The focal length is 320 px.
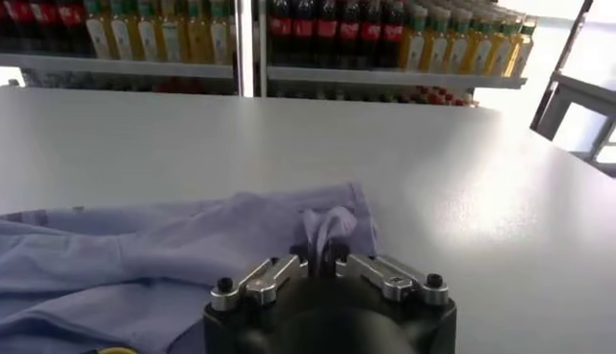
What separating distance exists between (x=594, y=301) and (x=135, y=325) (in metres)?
0.316

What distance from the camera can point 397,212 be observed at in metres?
0.293

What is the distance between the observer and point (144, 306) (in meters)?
0.218

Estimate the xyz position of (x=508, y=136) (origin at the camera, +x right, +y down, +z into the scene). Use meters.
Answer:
(0.297, -0.064, 0.470)

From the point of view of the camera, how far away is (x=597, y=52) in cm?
169.2

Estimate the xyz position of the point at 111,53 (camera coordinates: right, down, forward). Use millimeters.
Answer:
(-629, -393, 981)

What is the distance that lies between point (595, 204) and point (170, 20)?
1079 mm

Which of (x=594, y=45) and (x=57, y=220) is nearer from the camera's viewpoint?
(x=57, y=220)

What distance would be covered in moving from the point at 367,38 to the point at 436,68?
26.1cm

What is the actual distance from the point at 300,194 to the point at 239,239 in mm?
66

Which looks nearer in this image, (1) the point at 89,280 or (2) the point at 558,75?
(1) the point at 89,280

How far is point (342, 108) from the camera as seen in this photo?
1.708ft

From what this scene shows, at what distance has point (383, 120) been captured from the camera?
1.598 ft

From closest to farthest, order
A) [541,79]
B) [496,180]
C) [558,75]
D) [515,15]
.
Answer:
[496,180] → [558,75] → [515,15] → [541,79]

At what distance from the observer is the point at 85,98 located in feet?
1.584

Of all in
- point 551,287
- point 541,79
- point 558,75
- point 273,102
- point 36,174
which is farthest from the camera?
point 541,79

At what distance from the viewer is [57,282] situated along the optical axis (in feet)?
0.748

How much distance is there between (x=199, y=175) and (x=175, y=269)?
0.113 metres

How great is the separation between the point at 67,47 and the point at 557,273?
1.295 m

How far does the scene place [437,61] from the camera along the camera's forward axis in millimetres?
1042

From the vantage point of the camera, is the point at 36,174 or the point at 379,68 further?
the point at 379,68

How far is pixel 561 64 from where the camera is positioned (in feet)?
3.119

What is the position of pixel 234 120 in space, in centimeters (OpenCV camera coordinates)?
(-10.9, -8.2, 44.6)
